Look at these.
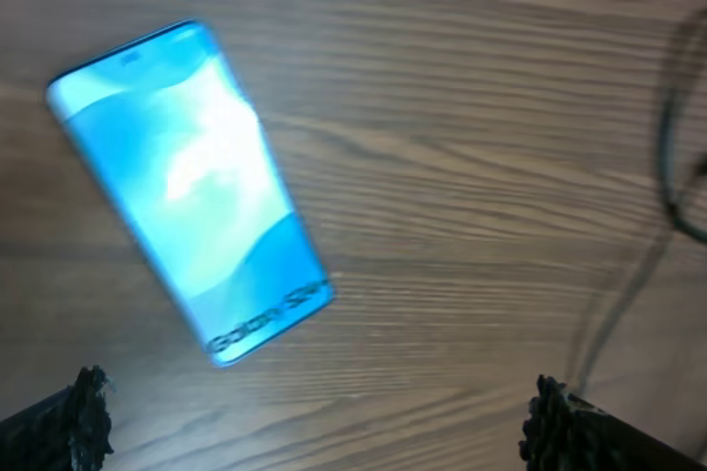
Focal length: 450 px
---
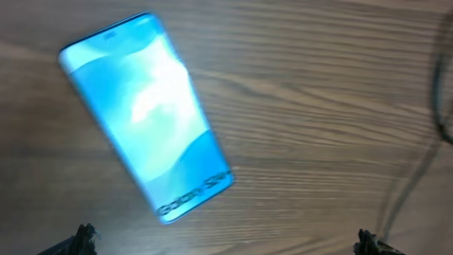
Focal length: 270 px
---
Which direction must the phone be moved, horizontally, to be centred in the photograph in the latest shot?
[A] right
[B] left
[A]
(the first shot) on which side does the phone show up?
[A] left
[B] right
[A]
